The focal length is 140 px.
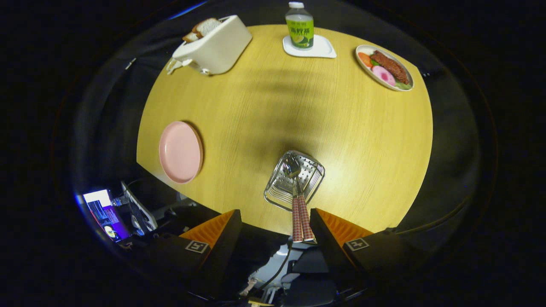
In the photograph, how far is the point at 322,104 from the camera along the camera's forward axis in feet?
0.884

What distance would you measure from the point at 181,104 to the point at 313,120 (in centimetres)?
42.1

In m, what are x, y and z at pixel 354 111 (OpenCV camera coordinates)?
(0.171, -0.120, 0.254)

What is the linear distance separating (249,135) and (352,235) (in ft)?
0.963

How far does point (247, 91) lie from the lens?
304 mm

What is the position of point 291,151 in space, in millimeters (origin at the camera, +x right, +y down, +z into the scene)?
(31, -18, 275)

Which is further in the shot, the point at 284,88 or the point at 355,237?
the point at 284,88

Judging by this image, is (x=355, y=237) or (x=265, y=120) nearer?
(x=355, y=237)

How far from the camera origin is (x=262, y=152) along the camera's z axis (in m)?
0.312

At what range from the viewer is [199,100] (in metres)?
0.339

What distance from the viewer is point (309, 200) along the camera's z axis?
289mm

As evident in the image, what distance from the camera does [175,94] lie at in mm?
362

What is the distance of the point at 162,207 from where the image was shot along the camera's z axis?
2.688ft

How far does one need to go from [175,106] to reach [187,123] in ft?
0.389

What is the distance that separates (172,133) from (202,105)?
15.2 cm

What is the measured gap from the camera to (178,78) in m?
0.356

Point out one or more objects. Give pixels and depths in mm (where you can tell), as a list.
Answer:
- wire cutlery holder [280,187]
- pink plate [180,151]: 365 mm
- white toaster [217,44]
- green-labelled bottle [299,25]
- lit screen [104,211]
